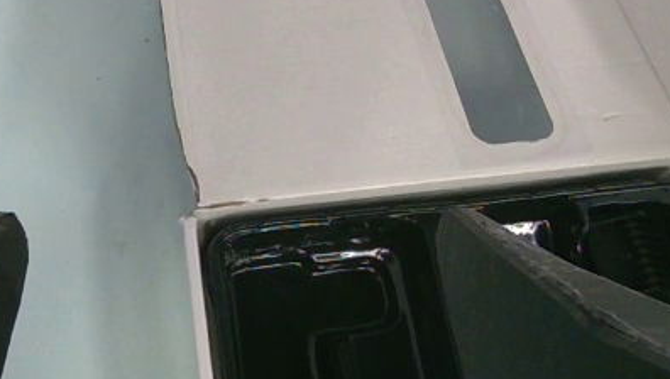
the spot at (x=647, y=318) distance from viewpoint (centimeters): 9.7
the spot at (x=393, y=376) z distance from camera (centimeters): 33.7
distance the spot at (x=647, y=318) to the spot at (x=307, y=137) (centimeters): 26.8
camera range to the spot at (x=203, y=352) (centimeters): 30.9
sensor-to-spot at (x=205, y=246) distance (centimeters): 33.2
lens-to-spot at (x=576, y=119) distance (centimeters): 39.2
